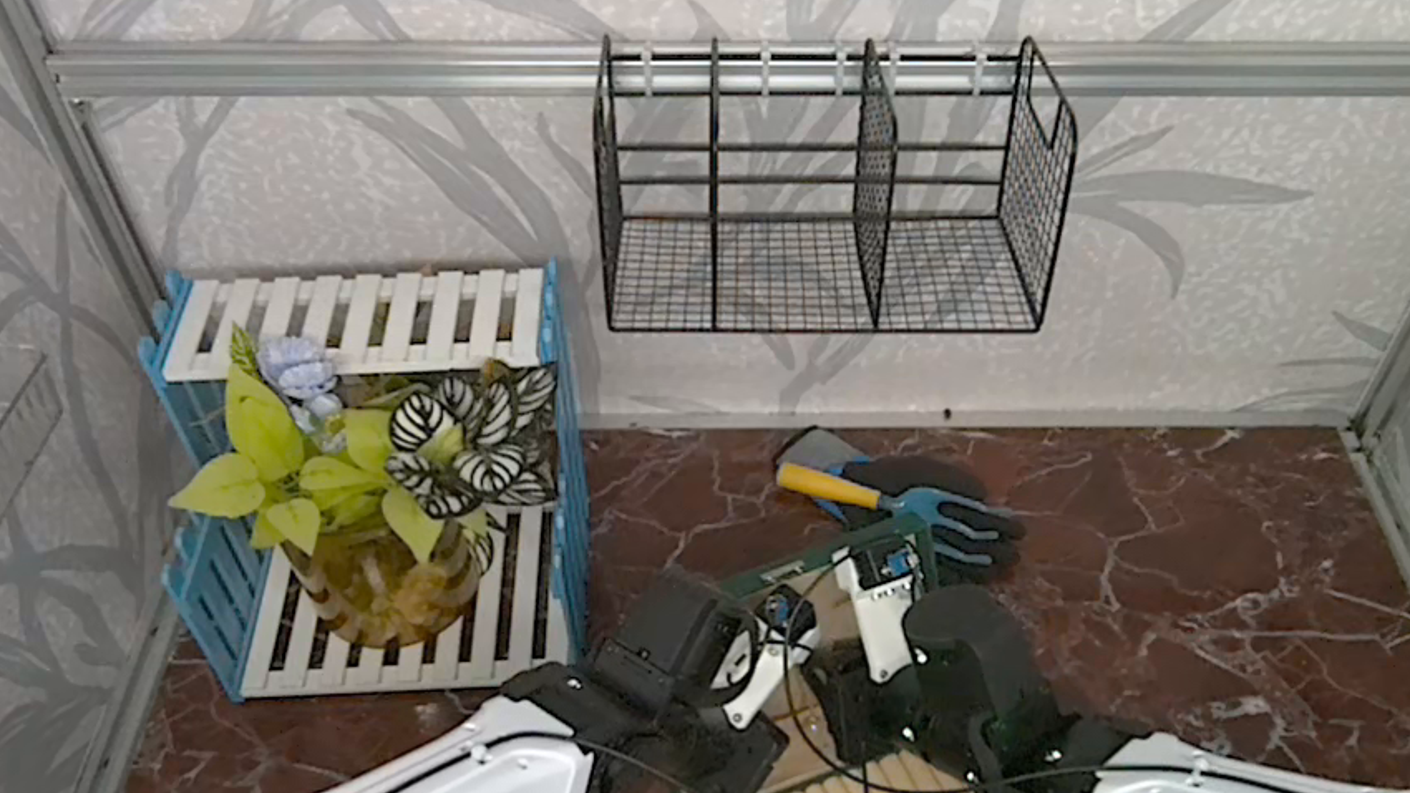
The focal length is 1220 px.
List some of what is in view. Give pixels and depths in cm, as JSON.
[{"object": "blue white picket plant stand", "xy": [244, 603], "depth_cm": 105.8}, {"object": "glass vase with artificial plants", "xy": [380, 498], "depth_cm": 85.1}]
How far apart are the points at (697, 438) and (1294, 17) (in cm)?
62.7
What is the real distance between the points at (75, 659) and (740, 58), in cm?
74.4
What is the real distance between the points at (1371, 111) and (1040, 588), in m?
0.486
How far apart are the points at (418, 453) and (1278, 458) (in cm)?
84.0
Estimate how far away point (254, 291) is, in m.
0.941
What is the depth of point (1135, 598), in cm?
110.0
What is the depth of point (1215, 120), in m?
1.029
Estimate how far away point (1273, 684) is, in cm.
104.1
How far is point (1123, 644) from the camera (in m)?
1.071
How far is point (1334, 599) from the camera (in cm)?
109.5
